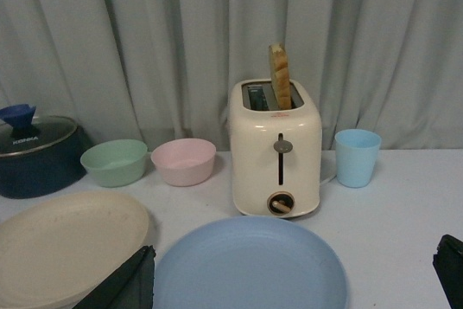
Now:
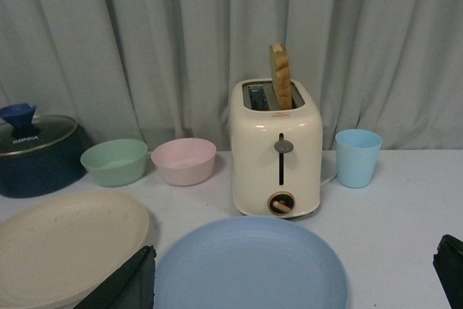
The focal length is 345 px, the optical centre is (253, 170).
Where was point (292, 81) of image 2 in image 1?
[291, 81]
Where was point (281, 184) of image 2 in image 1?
[280, 184]
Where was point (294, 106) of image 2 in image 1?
[293, 106]
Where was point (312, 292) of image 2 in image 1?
[311, 292]
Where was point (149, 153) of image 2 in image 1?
[149, 154]
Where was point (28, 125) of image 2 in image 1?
[27, 126]
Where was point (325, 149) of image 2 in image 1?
[324, 149]
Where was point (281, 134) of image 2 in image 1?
[280, 134]
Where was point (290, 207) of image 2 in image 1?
[290, 207]
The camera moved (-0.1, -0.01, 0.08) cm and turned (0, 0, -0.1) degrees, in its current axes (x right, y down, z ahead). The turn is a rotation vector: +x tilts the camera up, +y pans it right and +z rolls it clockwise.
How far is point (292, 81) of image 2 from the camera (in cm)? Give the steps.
Match in image 1: (291, 81)
Lens distortion: small
Corrected for the turn = (291, 81) rotated by (0, 0, 0.1) degrees = (291, 81)
Parallax in x = 291 - 292 = -1 px, too small to triangulate
Estimated depth ≈ 60.0 cm
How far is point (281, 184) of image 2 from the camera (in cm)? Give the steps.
Match in image 1: (280, 184)
Lens distortion: small
Corrected for the turn = (280, 184) rotated by (0, 0, 0.1) degrees = (280, 184)
Parallax in x = 280 - 281 = -1 px, too small to triangulate
Estimated depth ≈ 48.5 cm
